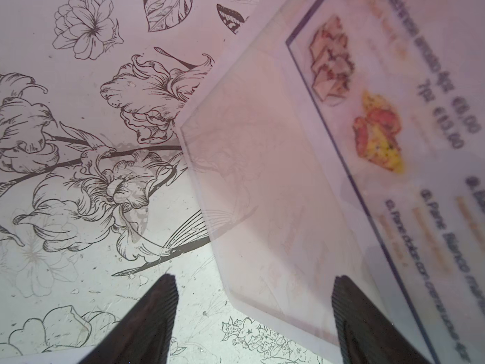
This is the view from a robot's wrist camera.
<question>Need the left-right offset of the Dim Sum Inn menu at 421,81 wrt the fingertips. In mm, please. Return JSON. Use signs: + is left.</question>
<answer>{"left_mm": -47}</answer>
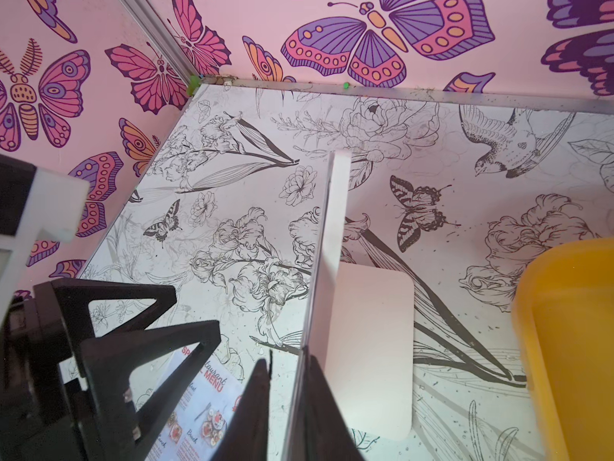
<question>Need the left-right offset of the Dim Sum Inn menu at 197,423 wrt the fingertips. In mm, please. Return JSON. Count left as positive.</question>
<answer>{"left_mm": 108}</answer>
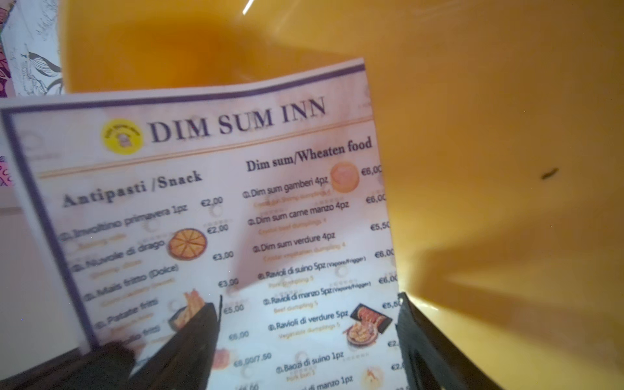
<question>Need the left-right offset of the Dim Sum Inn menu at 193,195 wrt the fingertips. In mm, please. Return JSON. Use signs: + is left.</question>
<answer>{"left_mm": 54}</answer>
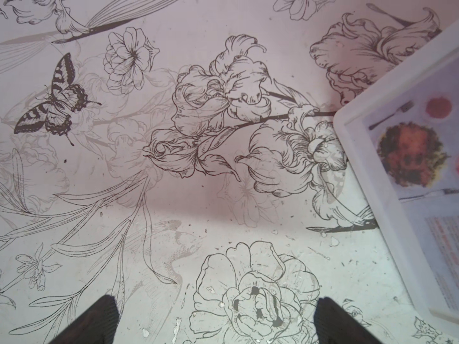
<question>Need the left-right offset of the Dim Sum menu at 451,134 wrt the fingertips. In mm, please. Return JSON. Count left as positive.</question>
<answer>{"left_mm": -126}</answer>
